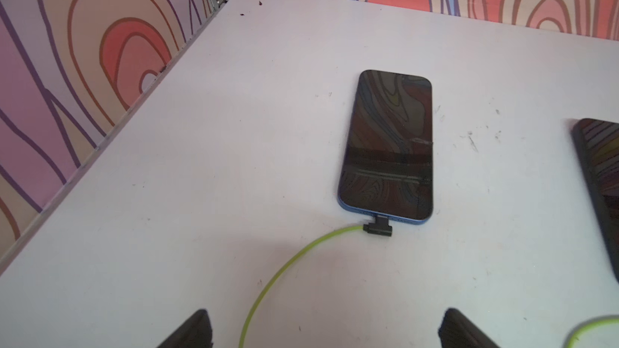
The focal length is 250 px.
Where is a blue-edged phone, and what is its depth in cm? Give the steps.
Location: (386, 176)
Edges: (347, 139), (432, 152)
Apparent size = √((432 − 347)² + (152 − 139)²) = 86 px
Physical size ≈ 7.0 cm
Depth = focal length × physical size / apparent size = 250 × 7.0 / 86 = 20.3 cm
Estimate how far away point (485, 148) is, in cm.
22.1
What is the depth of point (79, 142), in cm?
24.8
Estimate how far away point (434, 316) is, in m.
0.154
